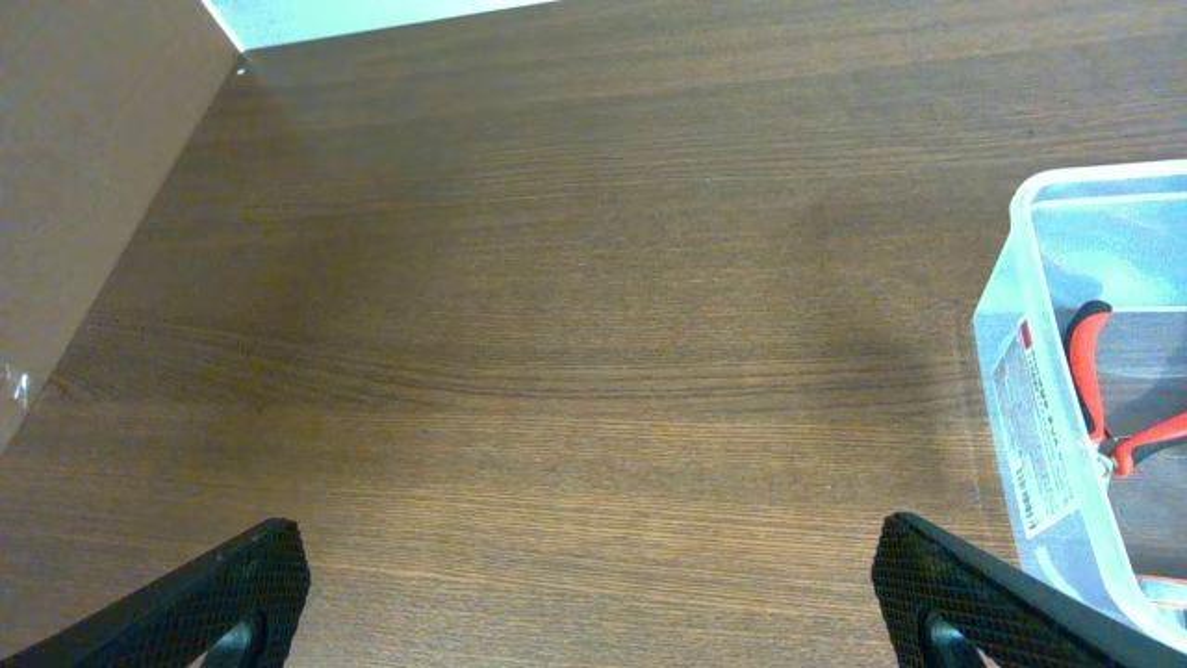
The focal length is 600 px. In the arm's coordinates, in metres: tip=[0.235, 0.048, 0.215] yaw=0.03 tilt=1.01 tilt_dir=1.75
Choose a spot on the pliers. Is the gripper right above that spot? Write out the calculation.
Pliers: pixel (1123, 453)
Spot straight below the gripper: (698, 643)
Error right in the picture ≈ 0.200 m
Error up in the picture ≈ 0.076 m
Picture right, in the arm's axes = (cos(yaw), sin(yaw)) = (cos(0.03), sin(0.03)) = (1.000, 0.030)
Picture up, in the arm's axes = (-sin(yaw), cos(yaw)) = (-0.030, 1.000)
Move = error right · picture right + error up · picture up = 0.200 · (1.000, 0.030) + 0.076 · (-0.030, 1.000) = (0.198, 0.082) m
New position = tip + move = (0.235, 0.048) + (0.198, 0.082) = (0.433, 0.130) m
Distance to move = √(0.198² + 0.082²) = 0.214 m
Lined up (within 0.02 m)? 0.214 ≥ 0.02, so no
